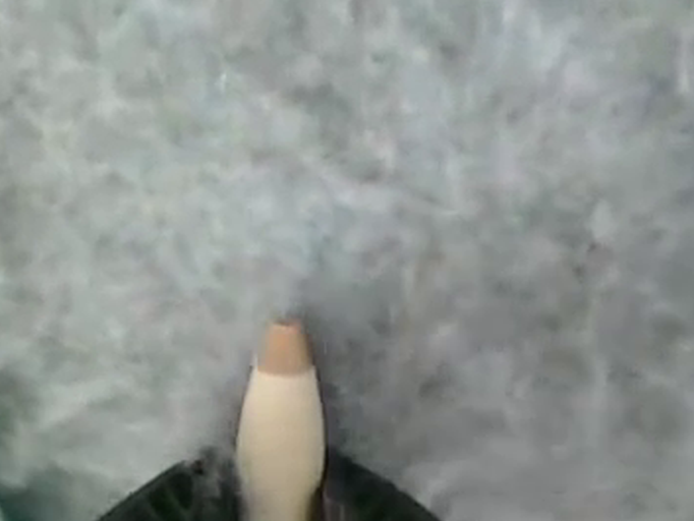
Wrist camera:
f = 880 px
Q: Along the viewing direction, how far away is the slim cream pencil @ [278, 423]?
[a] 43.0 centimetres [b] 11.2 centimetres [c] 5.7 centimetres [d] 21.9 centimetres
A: b
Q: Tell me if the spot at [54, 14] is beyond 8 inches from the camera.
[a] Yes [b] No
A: b
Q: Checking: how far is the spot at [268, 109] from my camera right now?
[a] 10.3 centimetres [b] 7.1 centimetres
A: a
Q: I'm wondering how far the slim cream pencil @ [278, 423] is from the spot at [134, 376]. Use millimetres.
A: 20 millimetres
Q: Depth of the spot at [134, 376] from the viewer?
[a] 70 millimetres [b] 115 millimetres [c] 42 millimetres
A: b
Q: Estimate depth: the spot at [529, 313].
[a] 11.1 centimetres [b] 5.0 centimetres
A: a
